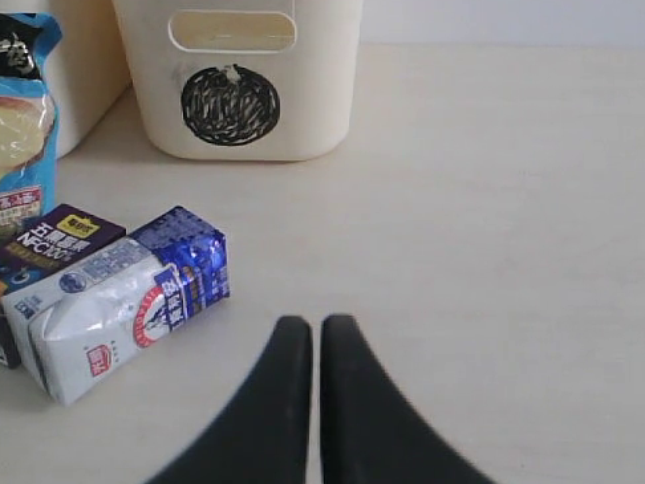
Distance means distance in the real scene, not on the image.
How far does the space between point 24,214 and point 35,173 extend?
0.025 metres

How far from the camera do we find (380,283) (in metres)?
0.386

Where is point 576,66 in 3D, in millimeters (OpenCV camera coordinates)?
(241, -166, 610)

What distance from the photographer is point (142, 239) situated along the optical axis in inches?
12.98

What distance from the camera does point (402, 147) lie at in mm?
499

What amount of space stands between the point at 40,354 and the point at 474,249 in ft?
0.821

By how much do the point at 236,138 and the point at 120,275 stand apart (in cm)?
17.8

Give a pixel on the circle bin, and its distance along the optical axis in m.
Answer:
(235,27), 0.502 m

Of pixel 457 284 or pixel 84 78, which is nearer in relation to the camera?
pixel 457 284

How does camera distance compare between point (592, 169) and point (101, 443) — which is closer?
point (101, 443)

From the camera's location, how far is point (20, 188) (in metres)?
0.384

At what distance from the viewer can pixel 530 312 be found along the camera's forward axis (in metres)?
0.371

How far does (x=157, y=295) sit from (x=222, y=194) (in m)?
0.140

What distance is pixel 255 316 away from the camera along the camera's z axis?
14.39 inches

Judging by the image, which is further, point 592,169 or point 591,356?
point 592,169

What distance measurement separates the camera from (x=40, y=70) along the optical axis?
38.9cm

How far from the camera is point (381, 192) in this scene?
454 mm

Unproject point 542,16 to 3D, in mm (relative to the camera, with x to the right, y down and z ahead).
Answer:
(213, -219, 622)
